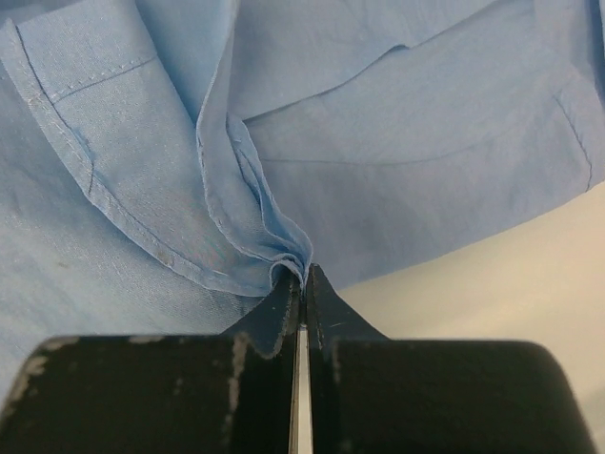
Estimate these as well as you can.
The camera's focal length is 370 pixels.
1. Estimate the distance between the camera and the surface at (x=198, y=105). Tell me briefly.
Maybe 6.7 in.
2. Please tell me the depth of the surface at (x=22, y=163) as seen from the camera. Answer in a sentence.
The camera is 6.4 in from the surface at (x=22, y=163).
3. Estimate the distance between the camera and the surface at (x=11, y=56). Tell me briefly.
Looks like 5.8 in.
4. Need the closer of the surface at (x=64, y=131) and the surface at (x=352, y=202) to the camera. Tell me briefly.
The surface at (x=64, y=131), it seems.
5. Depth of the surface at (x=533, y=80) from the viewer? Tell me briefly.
8.6 in, roughly.
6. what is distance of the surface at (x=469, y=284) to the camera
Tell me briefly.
9.8 in from the camera.
